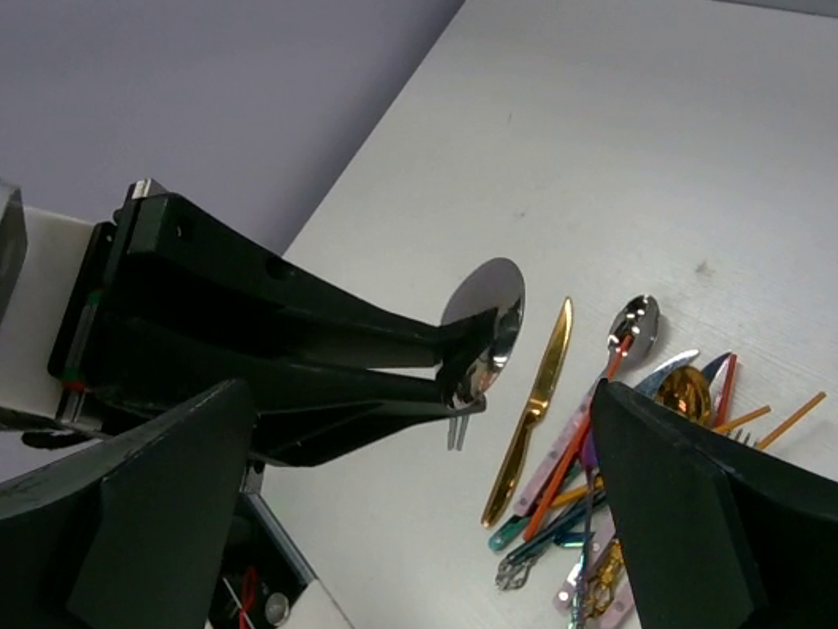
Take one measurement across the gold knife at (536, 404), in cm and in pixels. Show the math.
True span: about 20.4 cm
Edges: (490, 526), (572, 311)
Apparent span = sqrt((572 - 490)^2 + (526 - 311)^2) = 230 px
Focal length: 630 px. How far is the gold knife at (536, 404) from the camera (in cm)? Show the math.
Distance = focal length * true span / apparent span = 630 * 20.4 / 230 = 55.9 cm
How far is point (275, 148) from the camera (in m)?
0.798
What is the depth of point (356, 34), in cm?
79.6
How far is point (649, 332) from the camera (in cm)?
51.3
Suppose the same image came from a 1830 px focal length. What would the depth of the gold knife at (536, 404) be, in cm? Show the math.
Distance = focal length * true span / apparent span = 1830 * 20.4 / 230 = 162.3 cm
